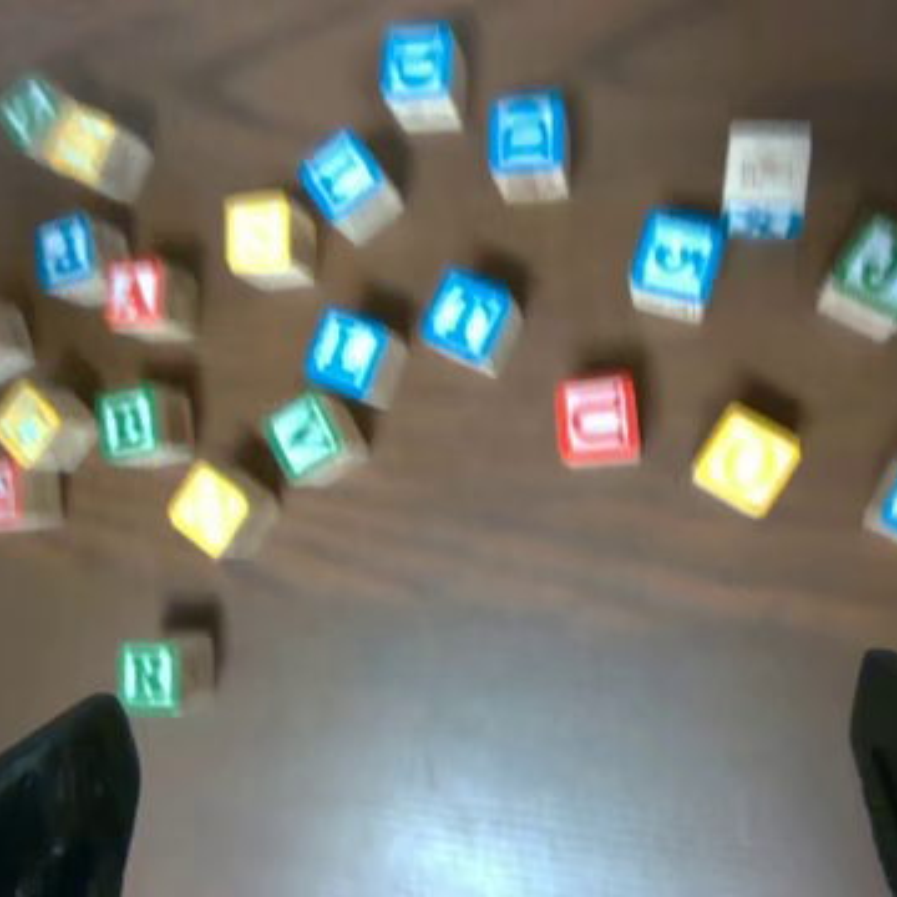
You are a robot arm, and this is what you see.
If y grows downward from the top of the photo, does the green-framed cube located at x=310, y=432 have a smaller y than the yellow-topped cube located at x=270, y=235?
No.

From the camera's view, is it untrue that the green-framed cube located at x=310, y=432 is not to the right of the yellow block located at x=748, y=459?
No.

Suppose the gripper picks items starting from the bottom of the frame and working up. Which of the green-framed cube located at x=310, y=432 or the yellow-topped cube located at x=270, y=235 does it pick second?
The yellow-topped cube.

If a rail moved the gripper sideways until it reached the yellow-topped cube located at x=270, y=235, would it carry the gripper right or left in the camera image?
Left.

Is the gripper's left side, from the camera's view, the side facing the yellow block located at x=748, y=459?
No.

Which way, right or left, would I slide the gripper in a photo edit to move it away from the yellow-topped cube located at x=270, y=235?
Right.

